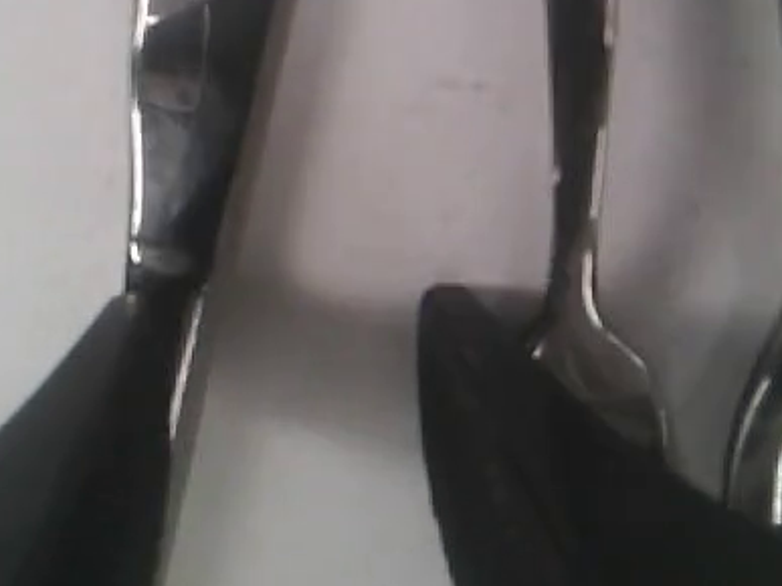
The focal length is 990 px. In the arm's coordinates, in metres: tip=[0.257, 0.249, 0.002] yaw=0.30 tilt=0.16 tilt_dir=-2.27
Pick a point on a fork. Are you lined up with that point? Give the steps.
Fork: pixel (582, 17)
Going straight down, the gripper lands at: (275, 386)
Gap right in the image ≈ 0.031 m
Gap up in the image ≈ 0.049 m
Image right, in the arm's axes = (cos(yaw), sin(yaw)) = (cos(0.30), sin(0.30)) = (0.955, 0.296)
Image up, in the arm's axes = (-sin(yaw), cos(yaw)) = (-0.296, 0.955)
Move = gap right × image right + gap up × image up = 0.031 × (0.955, 0.296) + 0.049 × (-0.296, 0.955) = (0.015, 0.056) m
New position = tip + move = (0.257, 0.249) + (0.015, 0.056) = (0.272, 0.305) m
Length of the move = √(0.015² + 0.056²) = 0.058 m
Lined up (within 0.02 m)? 0.058 ≥ 0.02, so no
